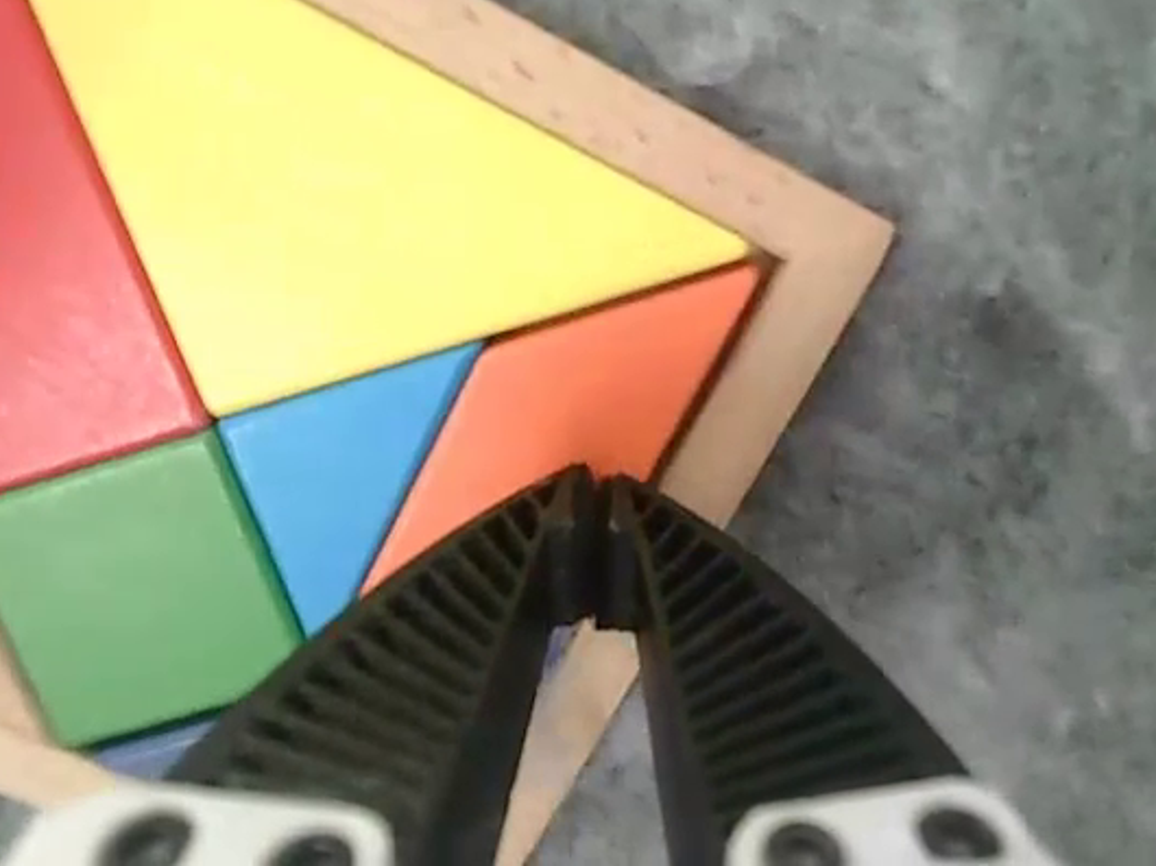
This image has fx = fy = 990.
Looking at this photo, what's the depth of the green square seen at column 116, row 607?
Approximately 13.4 centimetres
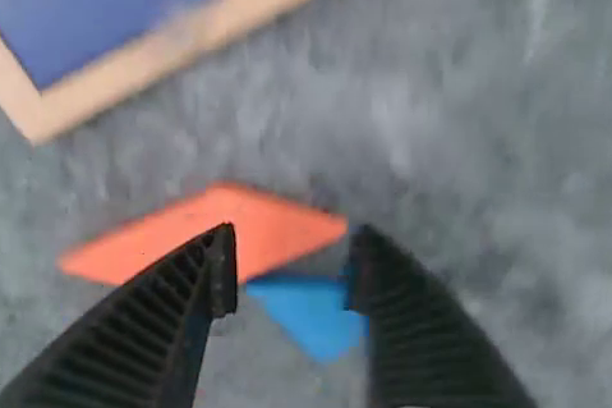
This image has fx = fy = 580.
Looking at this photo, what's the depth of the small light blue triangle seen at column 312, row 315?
Approximately 16.8 centimetres
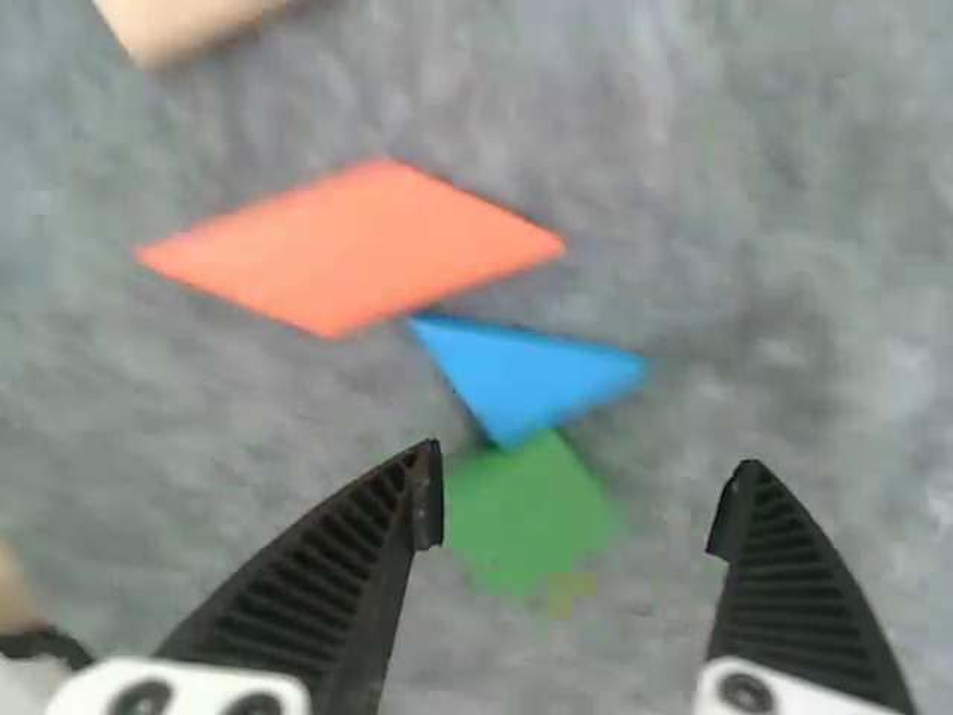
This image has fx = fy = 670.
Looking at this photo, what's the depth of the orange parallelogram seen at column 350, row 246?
Approximately 12.8 centimetres
